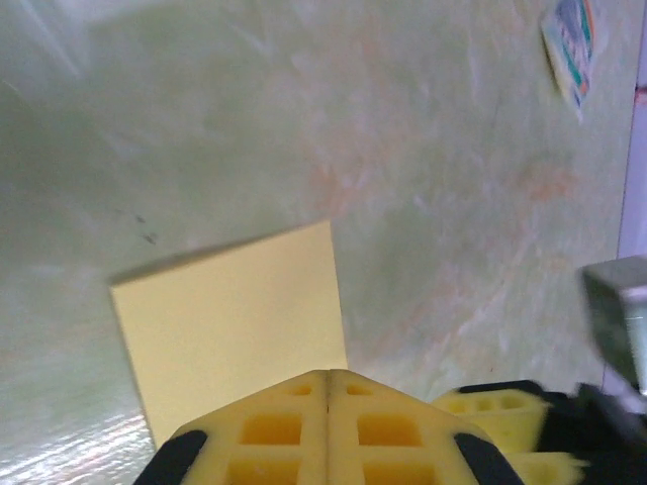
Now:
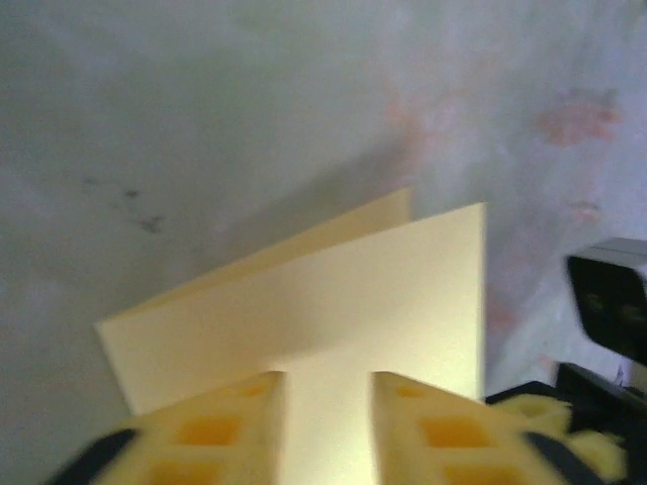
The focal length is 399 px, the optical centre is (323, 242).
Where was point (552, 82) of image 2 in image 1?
[463, 151]
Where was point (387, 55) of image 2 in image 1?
[310, 139]
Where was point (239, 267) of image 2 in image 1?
[203, 269]
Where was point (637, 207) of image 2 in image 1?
[586, 254]
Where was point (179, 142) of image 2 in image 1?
[169, 192]
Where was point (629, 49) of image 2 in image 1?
[543, 125]
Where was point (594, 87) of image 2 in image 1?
[510, 154]
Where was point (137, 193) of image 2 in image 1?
[144, 220]
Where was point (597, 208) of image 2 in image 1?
[534, 252]
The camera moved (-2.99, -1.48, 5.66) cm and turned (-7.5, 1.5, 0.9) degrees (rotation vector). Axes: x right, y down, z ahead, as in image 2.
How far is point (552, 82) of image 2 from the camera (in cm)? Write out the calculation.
Same point in image 1: (463, 151)
Lens distortion: small
Corrected for the turn = (463, 151) rotated by (7.5, -1.5, -0.9) degrees = (455, 93)
Parallax in x = 455 - 552 = -97 px
Pixels from centre = 455 - 323 = 132 px
Depth = (focal length * move right - pixels from centre * move ahead) / parallax = (399 * (-2.99) - 132 * 5.66) / (-97) = (-1193.01 - 747.12) / (-97) = -1940.13 / (-97) = 20.0 cm
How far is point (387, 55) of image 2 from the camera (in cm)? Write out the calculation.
Same point in image 1: (310, 139)
Lens distortion: small
Corrected for the turn = (310, 139) rotated by (7.5, -1.5, -0.9) degrees = (297, 81)
Parallax in x = 297 - 387 = -90 px
Pixels from centre = 297 - 323 = -26 px
Depth = (focal length * move right - pixels from centre * move ahead) / parallax = (399 * (-2.99) - (-26) * 5.66) / (-90) = (-1193.01 - (-147.16)) / (-90) = -1045.85 / (-90) = 11.6 cm
